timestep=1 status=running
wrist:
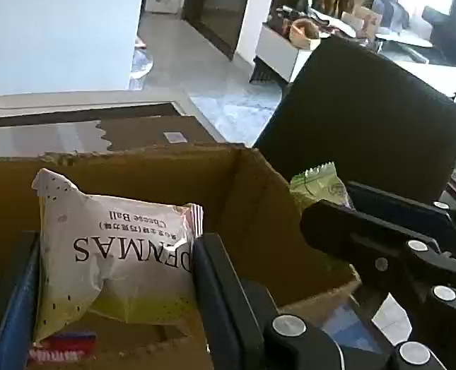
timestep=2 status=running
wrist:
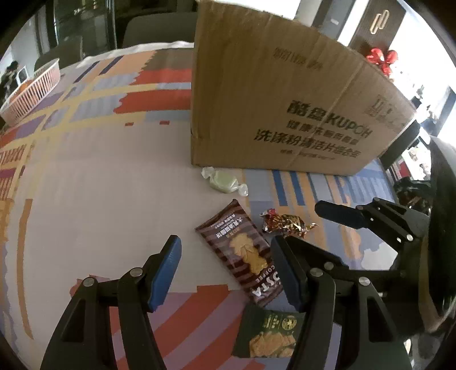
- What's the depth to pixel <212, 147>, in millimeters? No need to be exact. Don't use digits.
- One hundred forty-five millimetres
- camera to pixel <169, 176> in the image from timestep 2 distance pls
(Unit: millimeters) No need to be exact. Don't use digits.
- One hundred sixty-eight millimetres
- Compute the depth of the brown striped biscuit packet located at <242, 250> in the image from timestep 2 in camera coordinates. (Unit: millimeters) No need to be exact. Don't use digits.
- One hundred thirty-eight millimetres
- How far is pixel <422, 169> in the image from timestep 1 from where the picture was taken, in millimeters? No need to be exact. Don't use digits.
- Seven hundred seven millimetres
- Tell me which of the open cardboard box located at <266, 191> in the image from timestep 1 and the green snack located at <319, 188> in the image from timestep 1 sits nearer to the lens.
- The green snack
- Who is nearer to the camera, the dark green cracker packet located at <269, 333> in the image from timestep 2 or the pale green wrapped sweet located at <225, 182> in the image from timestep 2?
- The dark green cracker packet
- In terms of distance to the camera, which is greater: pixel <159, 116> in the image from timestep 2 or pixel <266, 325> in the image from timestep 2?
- Pixel <159, 116> in the image from timestep 2
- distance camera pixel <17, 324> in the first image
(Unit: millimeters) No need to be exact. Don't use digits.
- Eighty-two millimetres
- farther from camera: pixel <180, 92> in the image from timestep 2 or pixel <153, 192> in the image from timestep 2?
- Pixel <180, 92> in the image from timestep 2
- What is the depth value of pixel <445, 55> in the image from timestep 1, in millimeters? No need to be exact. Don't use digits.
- Three thousand two hundred sixty millimetres
